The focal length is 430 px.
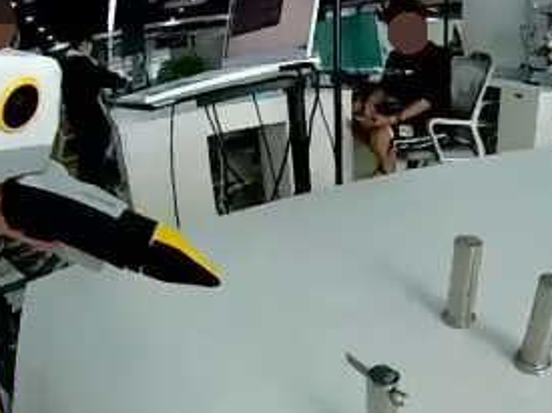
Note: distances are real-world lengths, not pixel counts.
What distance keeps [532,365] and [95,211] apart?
277 mm

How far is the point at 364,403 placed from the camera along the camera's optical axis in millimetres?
217

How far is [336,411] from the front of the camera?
0.21m

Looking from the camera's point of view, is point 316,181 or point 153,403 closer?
point 153,403

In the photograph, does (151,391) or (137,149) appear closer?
(151,391)

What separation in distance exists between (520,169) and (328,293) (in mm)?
506

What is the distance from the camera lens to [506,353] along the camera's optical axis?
0.774 ft

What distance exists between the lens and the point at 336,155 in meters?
2.02

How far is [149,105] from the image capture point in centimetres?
52.6

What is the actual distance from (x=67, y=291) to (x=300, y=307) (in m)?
0.25

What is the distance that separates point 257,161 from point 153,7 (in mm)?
3631

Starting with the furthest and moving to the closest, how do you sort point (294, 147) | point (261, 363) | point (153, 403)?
point (294, 147) > point (261, 363) > point (153, 403)

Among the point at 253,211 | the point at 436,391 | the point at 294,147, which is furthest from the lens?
the point at 294,147

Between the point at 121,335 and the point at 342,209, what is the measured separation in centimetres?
30.0

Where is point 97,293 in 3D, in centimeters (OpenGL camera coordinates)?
(-17.7, -7.7, -38.4)

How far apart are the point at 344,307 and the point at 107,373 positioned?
0.605 ft

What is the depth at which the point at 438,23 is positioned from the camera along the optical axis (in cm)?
539.7

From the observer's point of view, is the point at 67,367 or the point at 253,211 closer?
the point at 67,367

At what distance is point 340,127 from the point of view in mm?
1956

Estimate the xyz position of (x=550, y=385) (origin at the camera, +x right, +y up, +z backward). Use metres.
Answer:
(0.166, -0.104, -0.200)

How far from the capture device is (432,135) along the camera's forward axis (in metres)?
2.07

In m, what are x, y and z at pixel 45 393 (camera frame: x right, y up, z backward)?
(-0.173, -0.124, -0.253)

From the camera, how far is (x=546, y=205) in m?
0.48
